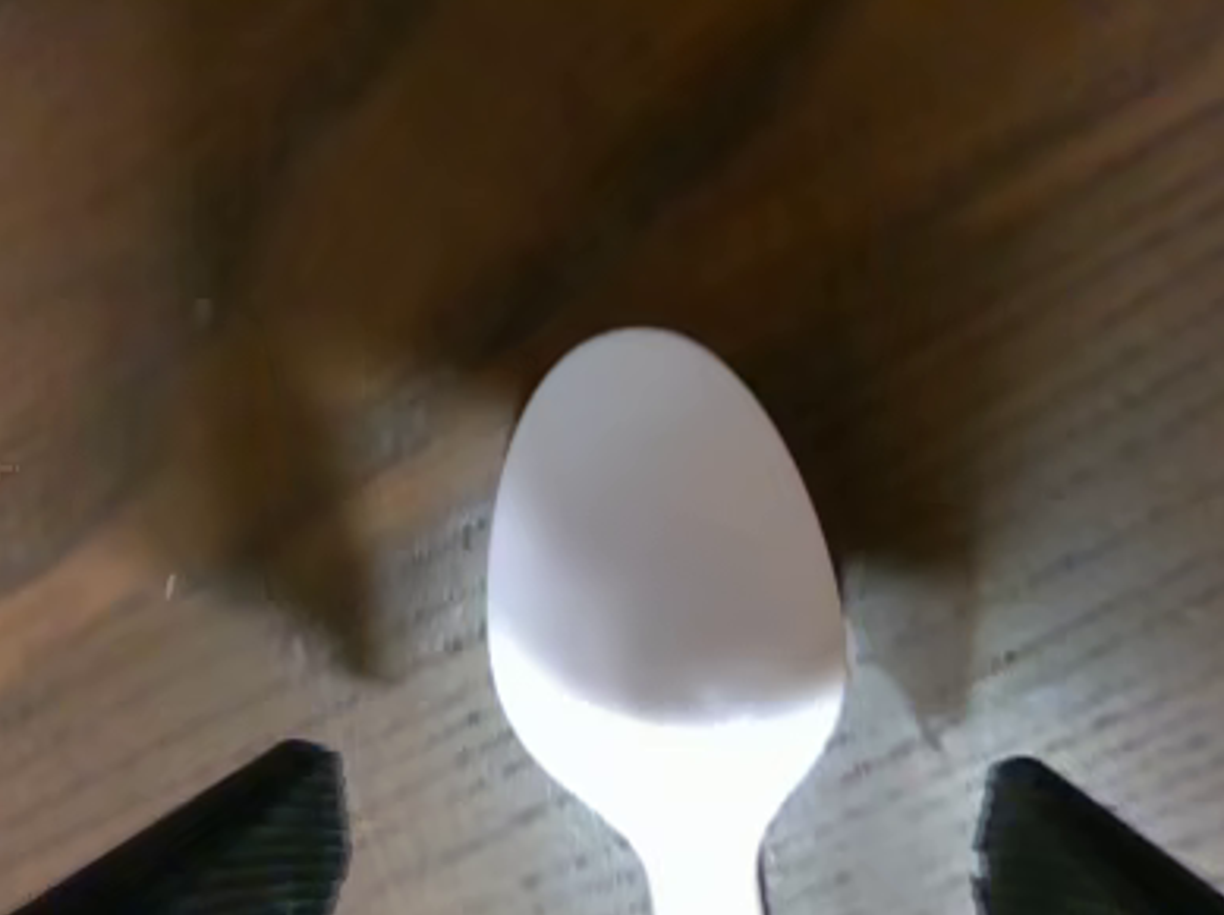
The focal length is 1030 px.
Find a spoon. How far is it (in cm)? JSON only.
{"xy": [668, 630], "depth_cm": 10.1}
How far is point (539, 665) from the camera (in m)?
0.103
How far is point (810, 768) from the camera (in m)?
0.108
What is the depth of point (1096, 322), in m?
0.090
